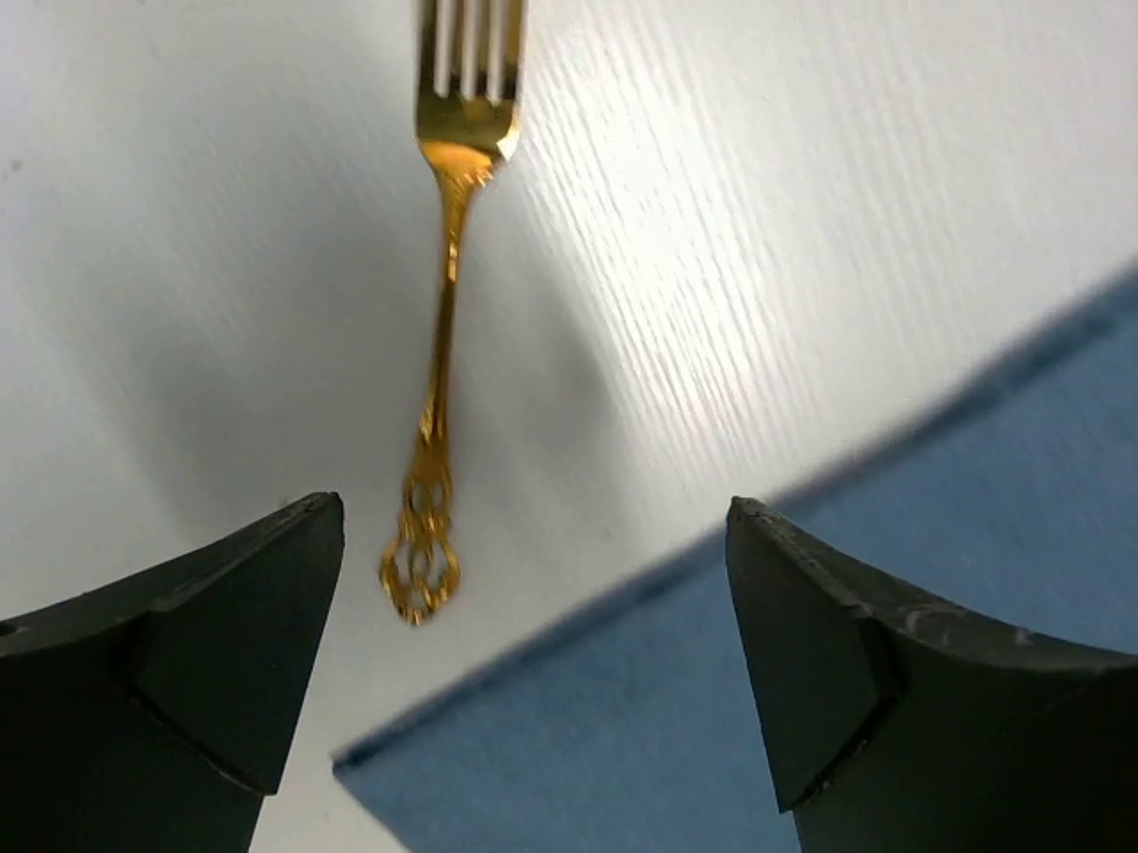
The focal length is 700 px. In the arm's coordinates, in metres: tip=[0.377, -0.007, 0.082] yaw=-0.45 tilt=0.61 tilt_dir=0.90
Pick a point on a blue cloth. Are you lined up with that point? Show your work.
Blue cloth: at (610, 738)
Spot straight below the gripper: (507, 424)
Error right in the picture: about 0.035 m
Error up in the picture: about -0.121 m
Picture right, in the arm's axes = (cos(yaw), sin(yaw)) = (cos(-0.45), sin(-0.45)) = (0.900, -0.435)
Picture up, in the arm's axes = (-sin(yaw), cos(yaw)) = (0.435, 0.900)
Move = error right * picture right + error up * picture up = 0.035 * (0.900, -0.435) + (-0.121) * (0.435, 0.900) = (-0.021, -0.124) m
Target = tip + move = (0.377, -0.007) + (-0.021, -0.124) = (0.356, -0.131) m
Distance to move = sqrt((-0.021)^2 + (-0.124)^2) = 0.126 m
Lined up (within 0.02 m)? 0.126 >= 0.02, so no
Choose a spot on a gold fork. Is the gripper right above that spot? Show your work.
Gold fork: at (468, 125)
Spot straight below the gripper: (507, 424)
Error right in the picture: about -0.009 m
Error up in the picture: about 0.085 m
Picture right, in the arm's axes = (cos(yaw), sin(yaw)) = (cos(-0.45), sin(-0.45)) = (0.900, -0.435)
Picture up, in the arm's axes = (-sin(yaw), cos(yaw)) = (0.435, 0.900)
Move = error right * picture right + error up * picture up = -0.009 * (0.900, -0.435) + 0.085 * (0.435, 0.900) = (0.029, 0.080) m
Target = tip + move = (0.377, -0.007) + (0.029, 0.080) = (0.406, 0.073) m
Distance to move = sqrt(0.029^2 + 0.080^2) = 0.085 m
Lined up (within 0.02 m)? 0.085 >= 0.02, so no
